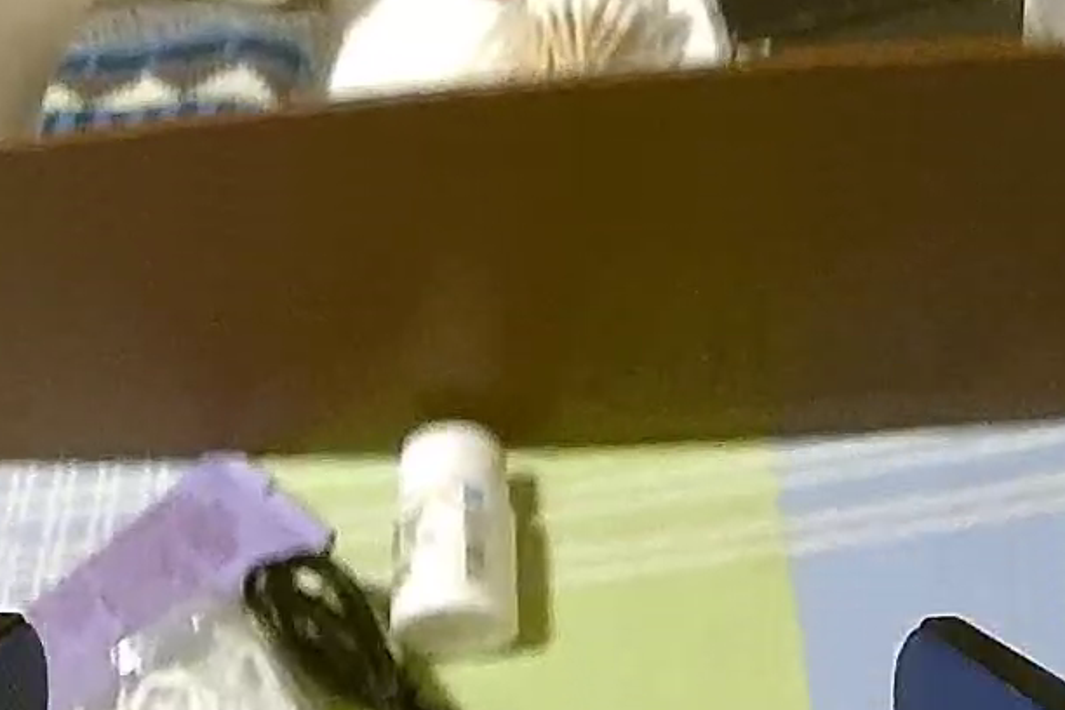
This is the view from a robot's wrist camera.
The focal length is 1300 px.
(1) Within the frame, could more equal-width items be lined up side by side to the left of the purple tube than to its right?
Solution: no
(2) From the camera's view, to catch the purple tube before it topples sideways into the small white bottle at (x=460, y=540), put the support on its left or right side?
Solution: right
